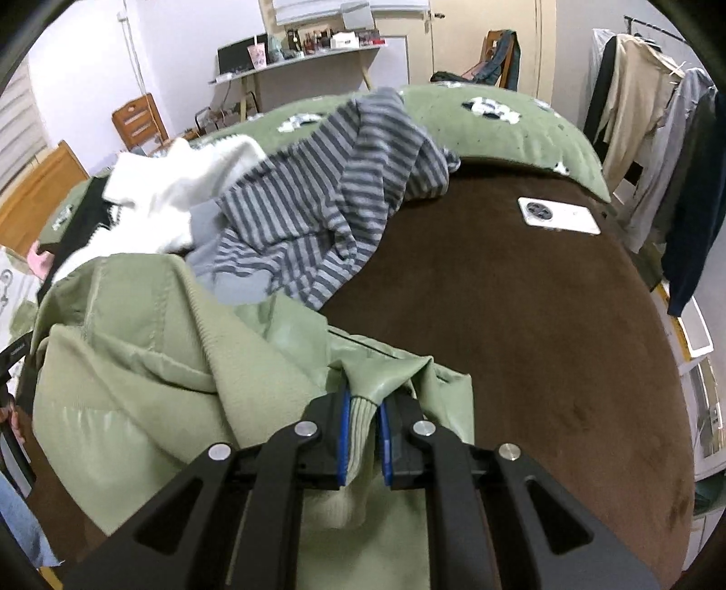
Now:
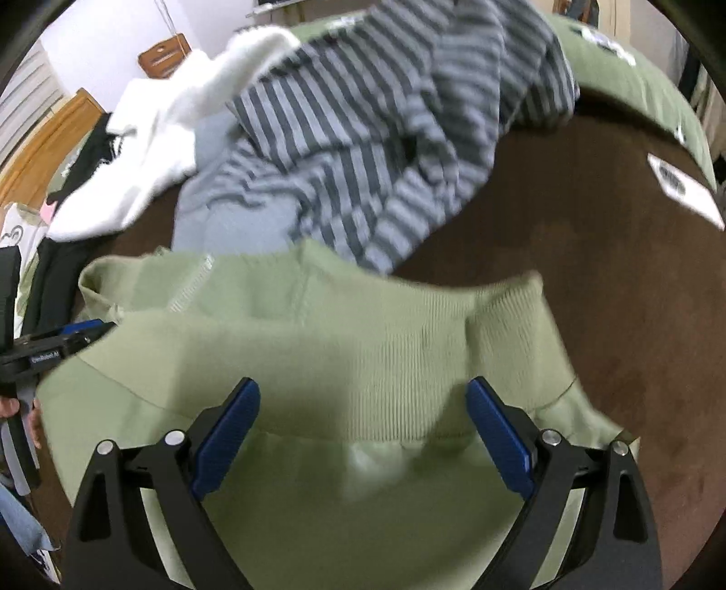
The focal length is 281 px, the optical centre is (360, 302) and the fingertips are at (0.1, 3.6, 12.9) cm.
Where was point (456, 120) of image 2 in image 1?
[356, 217]
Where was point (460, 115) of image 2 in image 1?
[358, 214]
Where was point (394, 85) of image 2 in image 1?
[321, 196]
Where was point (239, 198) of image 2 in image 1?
[233, 269]
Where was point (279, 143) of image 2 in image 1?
[254, 233]
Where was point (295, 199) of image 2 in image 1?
[267, 270]
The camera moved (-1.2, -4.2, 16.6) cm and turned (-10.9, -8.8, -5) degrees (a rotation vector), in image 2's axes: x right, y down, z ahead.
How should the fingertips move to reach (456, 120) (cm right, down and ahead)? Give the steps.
Same point in image 1: (356, 217)
Lens distortion: too large to triangulate
Depth ≈ 17.1 cm
Right of the camera ≈ 7.3 cm
Down from the camera ≈ -13.8 cm
Offset = (right, down, depth) - fingertips = (7.3, -13.8, 17.1) - (0.1, 3.6, 12.9) = (7.2, -17.4, 4.2) cm
If I closed now, would that point be between the fingertips? no
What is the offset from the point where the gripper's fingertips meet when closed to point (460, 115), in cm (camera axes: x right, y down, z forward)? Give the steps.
Same point in image 1: (358, 214)
Lens distortion: too large to triangulate
Depth ≈ 16.7 cm
Right of the camera ≈ 7.5 cm
Down from the camera ≈ -14.1 cm
Offset = (right, down, depth) - fingertips = (7.5, -14.1, 16.7) - (0.1, 3.6, 12.9) = (7.4, -17.7, 3.8) cm
If I closed now, would that point be between the fingertips? no
